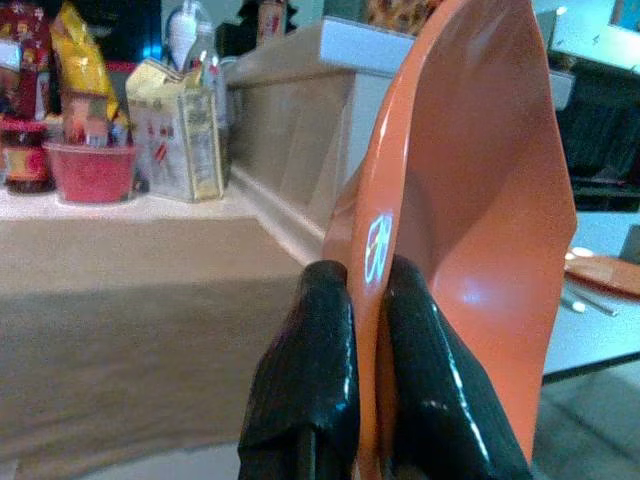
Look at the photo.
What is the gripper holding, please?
A curved orange piece that looks like plastic
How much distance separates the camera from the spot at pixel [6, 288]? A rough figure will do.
0.34 metres
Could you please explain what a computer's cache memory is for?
Cache memory keeps frequently used data close to the processor so that it can be reached more quickly.
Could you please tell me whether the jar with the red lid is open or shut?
The jar is shut, with its red lid on.
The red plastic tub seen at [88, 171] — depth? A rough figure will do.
0.60 metres
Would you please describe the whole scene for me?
A black two-fingered gripper holds a curved, shiny orange object up in front of the camera. Behind it is a cluttered indoor space, with a jar, a reddish tub, a printed carton and colourful packets gathered on a surface to the left. On the right, a flat orange-brown item and some utensils rest on a pale surface.
